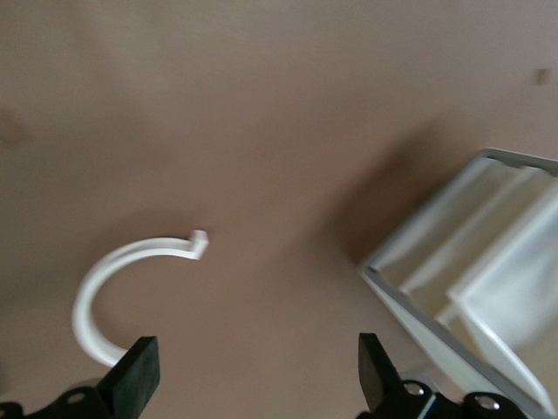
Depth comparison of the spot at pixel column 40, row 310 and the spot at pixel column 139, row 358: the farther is the spot at pixel column 40, row 310.
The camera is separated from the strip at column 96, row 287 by 0.350 metres.
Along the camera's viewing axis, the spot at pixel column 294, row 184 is 0.416 metres out.
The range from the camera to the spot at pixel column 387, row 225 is 0.506 metres.
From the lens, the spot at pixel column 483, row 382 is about 0.338 metres away.
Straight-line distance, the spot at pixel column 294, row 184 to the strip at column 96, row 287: 0.246 metres.
